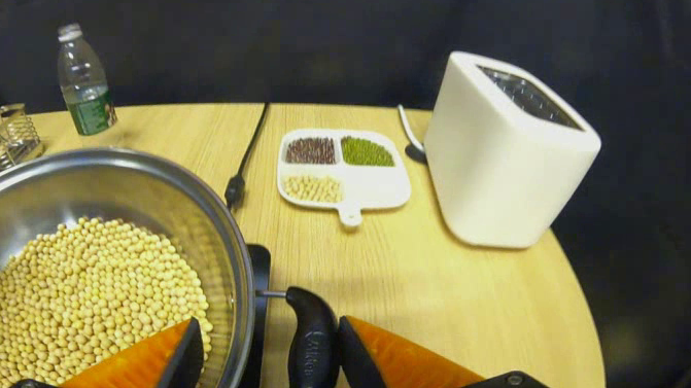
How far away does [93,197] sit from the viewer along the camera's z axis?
7.73 inches

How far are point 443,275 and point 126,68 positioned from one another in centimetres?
63.8

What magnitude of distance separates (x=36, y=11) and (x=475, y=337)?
887mm

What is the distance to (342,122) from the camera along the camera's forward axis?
0.480 metres

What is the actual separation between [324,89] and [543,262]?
1.515 ft

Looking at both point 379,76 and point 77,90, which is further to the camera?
point 379,76

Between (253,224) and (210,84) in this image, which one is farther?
(210,84)

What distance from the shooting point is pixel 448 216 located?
0.326m

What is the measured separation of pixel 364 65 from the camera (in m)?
0.552

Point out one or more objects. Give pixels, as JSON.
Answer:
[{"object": "pot", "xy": [90, 290]}]

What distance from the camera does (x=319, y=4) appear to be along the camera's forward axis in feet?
1.535

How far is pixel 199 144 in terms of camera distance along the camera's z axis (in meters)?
0.379

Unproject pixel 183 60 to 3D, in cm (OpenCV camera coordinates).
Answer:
(-26.8, -27.7, 50.9)

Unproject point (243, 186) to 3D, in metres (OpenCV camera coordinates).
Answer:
(-0.096, -0.009, 0.314)

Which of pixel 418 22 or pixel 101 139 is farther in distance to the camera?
pixel 418 22

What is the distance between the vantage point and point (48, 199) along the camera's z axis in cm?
18.0

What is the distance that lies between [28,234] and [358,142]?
0.371m

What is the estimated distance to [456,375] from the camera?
0.297 ft
